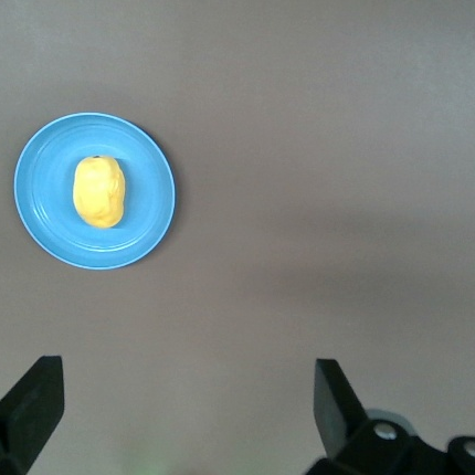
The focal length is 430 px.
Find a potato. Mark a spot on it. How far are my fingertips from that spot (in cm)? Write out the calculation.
Where the fingertips would meet: at (193, 367), depth ≈ 16.4 cm
Potato: at (99, 191), depth ≈ 50.0 cm
Ahead = object depth − fingertip depth = 50.0 − 16.4 = 33.6 cm
Right of the fingertips ≈ -13.1 cm
Down from the fingertips ≈ -8.3 cm
Distance = √(ahead² + right² + down²) = √(33.6² + (-13.1)² + (-8.3)²) = 37.0 cm
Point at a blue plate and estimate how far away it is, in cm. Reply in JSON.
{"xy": [46, 210], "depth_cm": 54.9}
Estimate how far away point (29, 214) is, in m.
0.541
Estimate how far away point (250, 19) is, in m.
0.509
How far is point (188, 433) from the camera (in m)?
0.639
